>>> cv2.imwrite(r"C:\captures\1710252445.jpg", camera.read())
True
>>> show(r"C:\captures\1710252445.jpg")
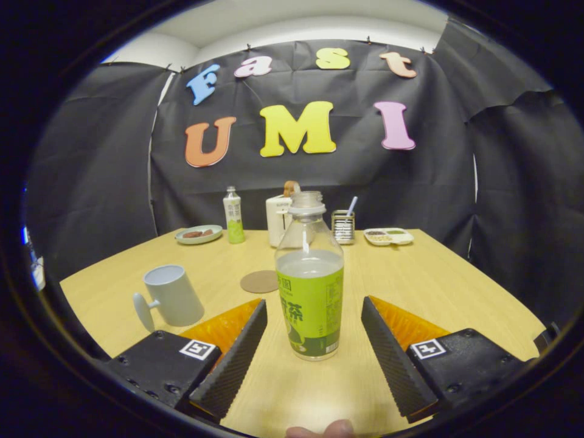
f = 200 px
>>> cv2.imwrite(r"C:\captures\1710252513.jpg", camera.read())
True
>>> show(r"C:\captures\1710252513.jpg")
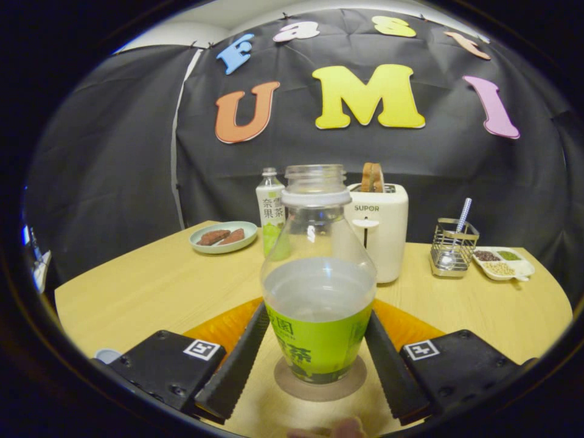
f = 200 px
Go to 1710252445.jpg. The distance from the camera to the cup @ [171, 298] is 21.5 cm.
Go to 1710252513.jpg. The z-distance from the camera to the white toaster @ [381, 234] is 27.7 cm.
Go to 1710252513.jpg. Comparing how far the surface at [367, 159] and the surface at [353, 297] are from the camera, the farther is the surface at [367, 159].
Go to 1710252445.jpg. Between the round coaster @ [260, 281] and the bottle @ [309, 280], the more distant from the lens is the round coaster.
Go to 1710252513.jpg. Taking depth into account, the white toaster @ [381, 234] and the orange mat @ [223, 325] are 25.7 cm apart.
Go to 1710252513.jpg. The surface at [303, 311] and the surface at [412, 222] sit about 51.9 cm from each other.
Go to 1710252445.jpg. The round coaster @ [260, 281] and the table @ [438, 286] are 35.5 cm apart.
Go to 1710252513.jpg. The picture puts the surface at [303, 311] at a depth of 8.8 cm.
